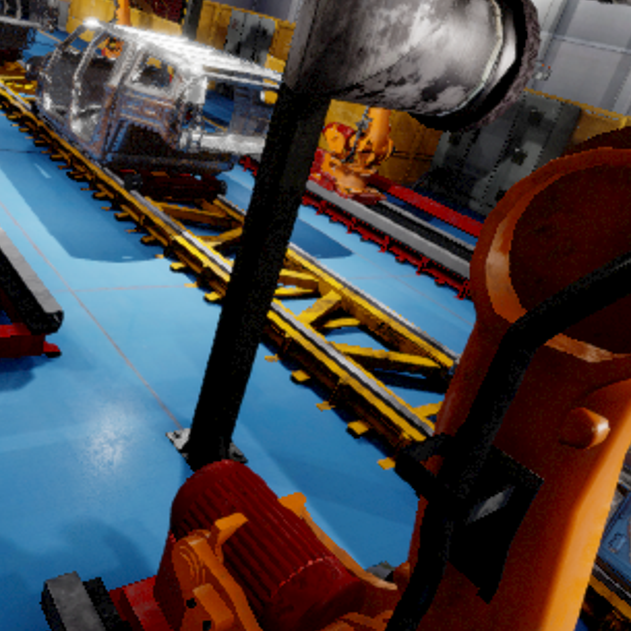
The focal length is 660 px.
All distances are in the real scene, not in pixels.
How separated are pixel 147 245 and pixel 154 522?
3882mm

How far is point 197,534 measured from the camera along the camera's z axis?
5.89 ft

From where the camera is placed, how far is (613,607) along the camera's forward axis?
358 cm

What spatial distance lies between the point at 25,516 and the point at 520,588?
2.68 metres

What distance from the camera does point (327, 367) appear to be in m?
4.96

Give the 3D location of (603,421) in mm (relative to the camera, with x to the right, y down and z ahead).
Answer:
(382, 142, 969)

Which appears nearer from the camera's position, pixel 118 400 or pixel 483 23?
pixel 483 23

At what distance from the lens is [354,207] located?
9.04 m

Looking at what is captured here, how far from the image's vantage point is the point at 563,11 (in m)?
26.9

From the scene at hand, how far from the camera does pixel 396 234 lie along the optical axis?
8.56 metres

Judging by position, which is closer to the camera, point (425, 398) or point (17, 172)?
point (425, 398)

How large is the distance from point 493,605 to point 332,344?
13.8 feet

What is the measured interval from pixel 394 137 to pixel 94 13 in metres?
13.8

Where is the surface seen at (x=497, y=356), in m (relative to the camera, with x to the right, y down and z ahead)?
(0.24, 0.06, 0.97)

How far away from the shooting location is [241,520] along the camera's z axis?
1774mm

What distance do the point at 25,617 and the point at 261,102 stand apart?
6350 millimetres

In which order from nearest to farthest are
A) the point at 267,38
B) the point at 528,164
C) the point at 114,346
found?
the point at 114,346 < the point at 528,164 < the point at 267,38

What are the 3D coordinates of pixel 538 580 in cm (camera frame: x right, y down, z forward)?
(34, 41, 109)

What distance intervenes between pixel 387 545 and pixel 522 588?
279 centimetres

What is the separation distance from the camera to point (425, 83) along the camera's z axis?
2.33 meters

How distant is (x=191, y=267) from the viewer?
20.5 feet

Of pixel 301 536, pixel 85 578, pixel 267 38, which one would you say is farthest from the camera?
pixel 267 38

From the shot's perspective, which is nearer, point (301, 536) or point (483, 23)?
point (301, 536)
